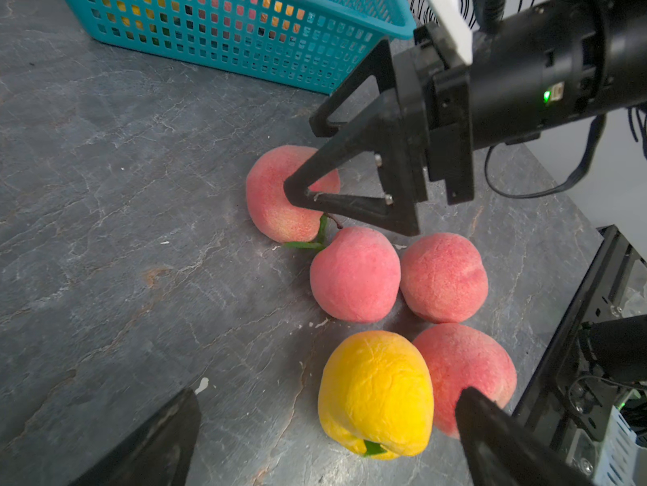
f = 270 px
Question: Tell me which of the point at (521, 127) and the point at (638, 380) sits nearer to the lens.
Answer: The point at (521, 127)

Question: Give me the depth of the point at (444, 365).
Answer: 194 millimetres

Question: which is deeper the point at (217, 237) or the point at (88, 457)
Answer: The point at (217, 237)

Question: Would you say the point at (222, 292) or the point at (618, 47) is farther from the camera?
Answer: The point at (222, 292)

